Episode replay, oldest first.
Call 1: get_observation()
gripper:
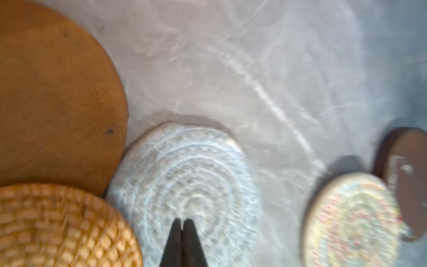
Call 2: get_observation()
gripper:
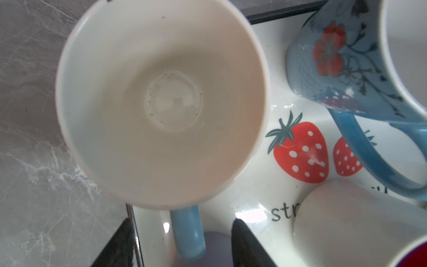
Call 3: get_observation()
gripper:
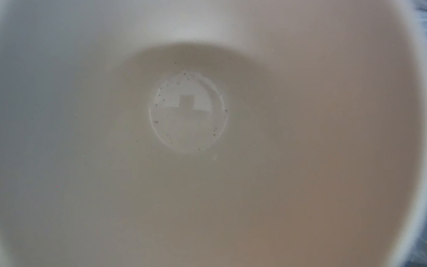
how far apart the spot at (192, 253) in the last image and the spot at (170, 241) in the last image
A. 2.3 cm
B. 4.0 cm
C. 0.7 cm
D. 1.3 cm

B

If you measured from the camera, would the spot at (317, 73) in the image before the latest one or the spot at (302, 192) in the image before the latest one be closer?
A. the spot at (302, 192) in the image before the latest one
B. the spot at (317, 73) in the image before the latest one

B

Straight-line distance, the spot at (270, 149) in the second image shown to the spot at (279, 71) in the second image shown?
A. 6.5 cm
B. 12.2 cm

A

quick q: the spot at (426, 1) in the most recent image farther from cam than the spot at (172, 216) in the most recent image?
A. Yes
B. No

A

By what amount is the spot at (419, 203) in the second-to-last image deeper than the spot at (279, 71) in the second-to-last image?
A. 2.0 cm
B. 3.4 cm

B

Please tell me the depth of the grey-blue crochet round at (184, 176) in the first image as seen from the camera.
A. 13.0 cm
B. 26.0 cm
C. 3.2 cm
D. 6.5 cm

A

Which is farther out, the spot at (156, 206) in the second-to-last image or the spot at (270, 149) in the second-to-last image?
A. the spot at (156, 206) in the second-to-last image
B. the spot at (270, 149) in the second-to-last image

B

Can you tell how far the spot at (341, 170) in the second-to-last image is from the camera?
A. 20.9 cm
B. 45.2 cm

A

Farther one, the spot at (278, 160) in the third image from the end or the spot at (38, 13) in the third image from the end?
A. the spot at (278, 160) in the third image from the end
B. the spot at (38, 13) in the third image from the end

A

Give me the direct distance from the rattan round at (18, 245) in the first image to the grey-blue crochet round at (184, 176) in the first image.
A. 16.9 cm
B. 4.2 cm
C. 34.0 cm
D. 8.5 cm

D

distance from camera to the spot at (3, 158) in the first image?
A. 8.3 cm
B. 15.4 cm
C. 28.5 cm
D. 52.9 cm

A

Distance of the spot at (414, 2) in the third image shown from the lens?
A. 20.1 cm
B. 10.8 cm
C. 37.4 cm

A

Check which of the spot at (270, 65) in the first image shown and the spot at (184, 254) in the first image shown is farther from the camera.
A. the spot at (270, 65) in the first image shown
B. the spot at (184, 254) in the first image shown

A

